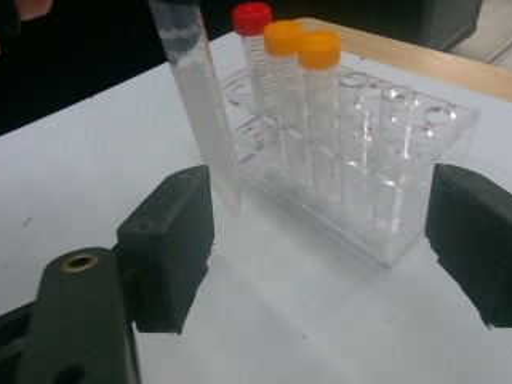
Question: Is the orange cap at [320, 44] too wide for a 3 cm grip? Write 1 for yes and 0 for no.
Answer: 0

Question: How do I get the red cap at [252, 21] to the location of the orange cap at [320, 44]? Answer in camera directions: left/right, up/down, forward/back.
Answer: right by 3.5 cm, down by 2.1 cm, back by 2.1 cm

